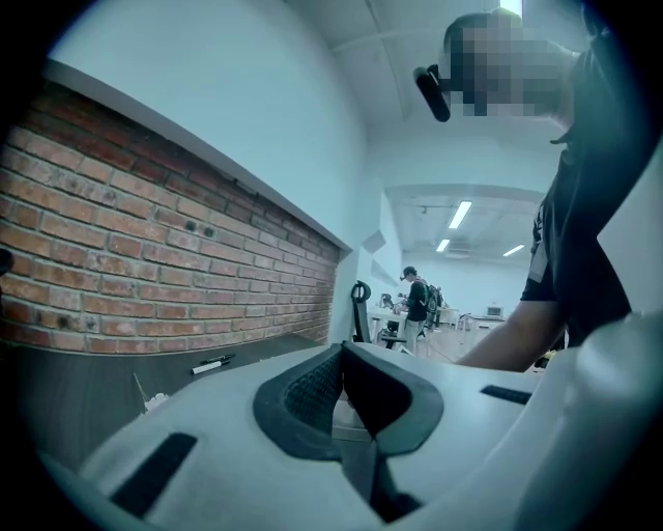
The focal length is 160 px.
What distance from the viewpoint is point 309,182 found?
77.6 centimetres

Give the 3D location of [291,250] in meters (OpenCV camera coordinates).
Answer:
(-0.250, -0.087, 0.899)

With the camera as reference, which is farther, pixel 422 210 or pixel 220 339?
pixel 422 210

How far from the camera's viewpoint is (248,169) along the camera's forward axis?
46.3 cm

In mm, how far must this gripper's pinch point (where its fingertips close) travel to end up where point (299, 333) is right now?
1003

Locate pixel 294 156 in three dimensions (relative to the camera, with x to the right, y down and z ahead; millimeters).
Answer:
(-190, -527, 655)

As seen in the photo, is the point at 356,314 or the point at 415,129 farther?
the point at 415,129

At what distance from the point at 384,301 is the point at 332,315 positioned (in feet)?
7.261

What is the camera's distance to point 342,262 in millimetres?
1426

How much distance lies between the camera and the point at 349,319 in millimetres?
1320

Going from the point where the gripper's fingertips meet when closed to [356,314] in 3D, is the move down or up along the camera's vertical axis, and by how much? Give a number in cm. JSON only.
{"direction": "down", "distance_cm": 27.8}

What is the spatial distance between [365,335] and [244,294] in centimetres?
84.9

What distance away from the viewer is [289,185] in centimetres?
65.2

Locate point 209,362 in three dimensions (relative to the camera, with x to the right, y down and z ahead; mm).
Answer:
(-422, 331, 398)

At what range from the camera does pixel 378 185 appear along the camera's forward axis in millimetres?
1414

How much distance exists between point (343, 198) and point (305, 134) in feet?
1.807

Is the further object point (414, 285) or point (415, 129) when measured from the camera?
point (414, 285)

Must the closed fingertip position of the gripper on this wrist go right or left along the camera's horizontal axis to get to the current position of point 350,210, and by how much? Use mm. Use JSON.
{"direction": "right", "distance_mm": 133}

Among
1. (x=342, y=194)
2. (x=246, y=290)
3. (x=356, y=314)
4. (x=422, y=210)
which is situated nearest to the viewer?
(x=246, y=290)

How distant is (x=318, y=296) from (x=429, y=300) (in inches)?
70.12

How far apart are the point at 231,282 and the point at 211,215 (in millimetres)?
280

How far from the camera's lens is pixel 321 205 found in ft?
2.952

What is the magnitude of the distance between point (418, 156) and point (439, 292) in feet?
6.048

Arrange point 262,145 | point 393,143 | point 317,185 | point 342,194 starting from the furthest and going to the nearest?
point 393,143 → point 342,194 → point 317,185 → point 262,145

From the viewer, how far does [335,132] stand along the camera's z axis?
968mm

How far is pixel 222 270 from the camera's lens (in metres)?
0.546

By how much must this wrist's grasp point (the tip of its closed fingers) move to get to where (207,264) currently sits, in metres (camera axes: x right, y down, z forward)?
(-0.480, -0.055, 0.382)
